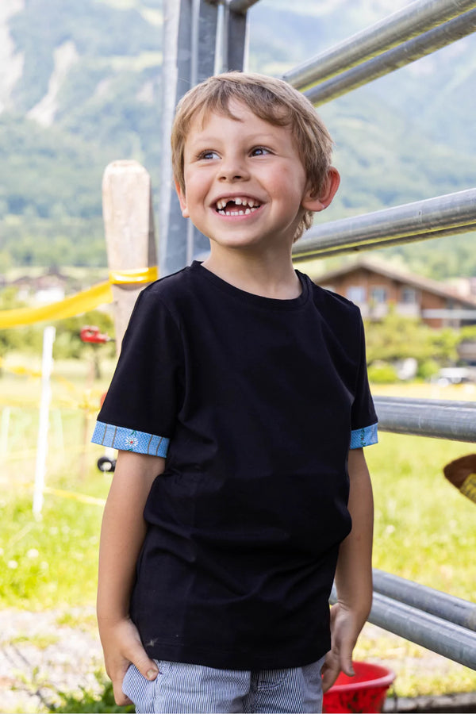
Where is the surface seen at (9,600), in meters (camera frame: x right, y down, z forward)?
(-0.99, 1.06, 3.61)

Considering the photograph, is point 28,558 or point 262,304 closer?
point 262,304

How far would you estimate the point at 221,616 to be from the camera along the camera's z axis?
95 cm

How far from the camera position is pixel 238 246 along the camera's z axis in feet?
3.42

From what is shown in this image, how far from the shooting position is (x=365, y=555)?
1.17 meters

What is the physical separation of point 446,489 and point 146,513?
8.28 meters

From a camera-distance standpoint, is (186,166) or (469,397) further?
(469,397)

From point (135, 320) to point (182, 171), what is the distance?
0.25 m

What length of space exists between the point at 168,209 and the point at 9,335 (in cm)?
3959

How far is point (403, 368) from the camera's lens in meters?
54.9

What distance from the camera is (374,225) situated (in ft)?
4.23

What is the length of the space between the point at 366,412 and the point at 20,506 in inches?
199

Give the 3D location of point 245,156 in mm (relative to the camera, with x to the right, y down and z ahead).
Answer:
(9, -251, 1039)

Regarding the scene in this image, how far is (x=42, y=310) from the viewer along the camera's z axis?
154 inches

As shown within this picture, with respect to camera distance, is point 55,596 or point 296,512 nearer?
point 296,512

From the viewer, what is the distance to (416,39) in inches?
50.4

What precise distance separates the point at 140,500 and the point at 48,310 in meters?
2.84

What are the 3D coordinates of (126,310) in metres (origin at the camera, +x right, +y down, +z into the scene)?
(-0.23, -0.10, 1.75)

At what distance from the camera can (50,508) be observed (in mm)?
5836

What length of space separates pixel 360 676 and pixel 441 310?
63423 mm

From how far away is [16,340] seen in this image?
132 feet

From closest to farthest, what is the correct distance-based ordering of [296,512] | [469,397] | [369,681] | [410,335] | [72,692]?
[296,512] → [369,681] → [72,692] → [469,397] → [410,335]

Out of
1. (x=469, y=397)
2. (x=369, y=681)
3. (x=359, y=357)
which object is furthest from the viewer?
(x=469, y=397)
